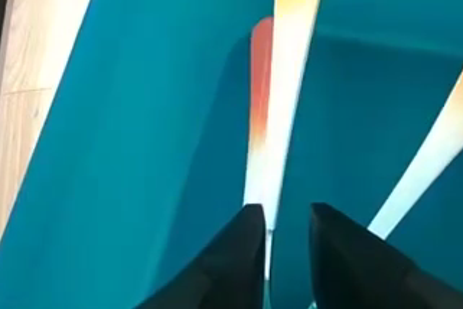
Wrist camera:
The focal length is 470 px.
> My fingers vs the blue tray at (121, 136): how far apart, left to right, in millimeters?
Looks like 46 millimeters to the left.
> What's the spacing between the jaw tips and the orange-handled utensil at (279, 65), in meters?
roughly 0.039 meters
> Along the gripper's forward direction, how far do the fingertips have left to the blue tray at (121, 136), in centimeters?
3.7 centimeters along the approach axis.
